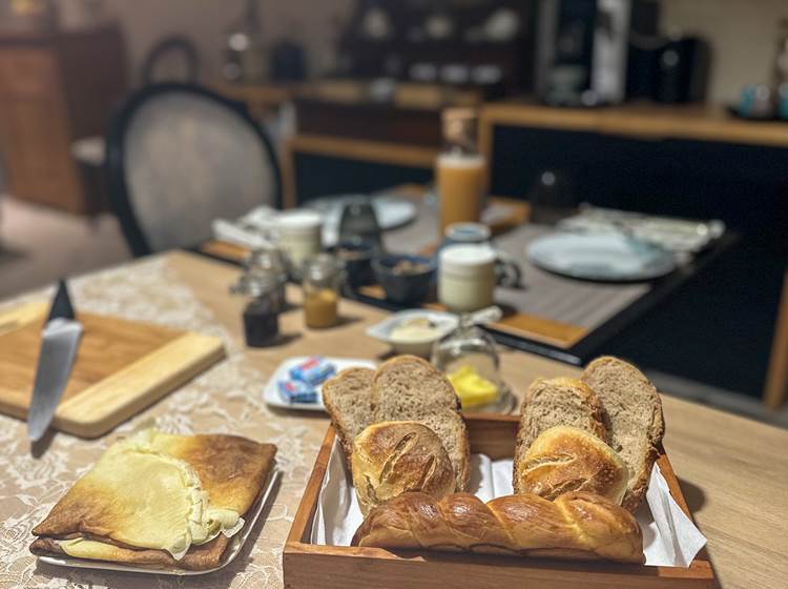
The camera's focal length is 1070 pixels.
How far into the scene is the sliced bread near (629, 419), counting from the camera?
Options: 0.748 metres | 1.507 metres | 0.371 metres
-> 0.748 metres
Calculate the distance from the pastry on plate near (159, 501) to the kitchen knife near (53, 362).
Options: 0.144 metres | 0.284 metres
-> 0.284 metres
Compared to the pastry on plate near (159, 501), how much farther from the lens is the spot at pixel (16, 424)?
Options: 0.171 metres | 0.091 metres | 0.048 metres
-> 0.171 metres
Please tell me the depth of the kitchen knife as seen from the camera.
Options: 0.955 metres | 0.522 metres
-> 0.955 metres
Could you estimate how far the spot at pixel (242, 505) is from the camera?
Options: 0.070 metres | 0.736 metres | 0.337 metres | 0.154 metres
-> 0.736 metres
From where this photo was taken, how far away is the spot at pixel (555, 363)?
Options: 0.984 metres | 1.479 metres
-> 0.984 metres
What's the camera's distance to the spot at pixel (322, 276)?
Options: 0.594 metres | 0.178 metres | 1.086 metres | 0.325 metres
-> 1.086 metres
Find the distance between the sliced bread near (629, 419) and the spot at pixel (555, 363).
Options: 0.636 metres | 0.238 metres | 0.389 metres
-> 0.238 metres
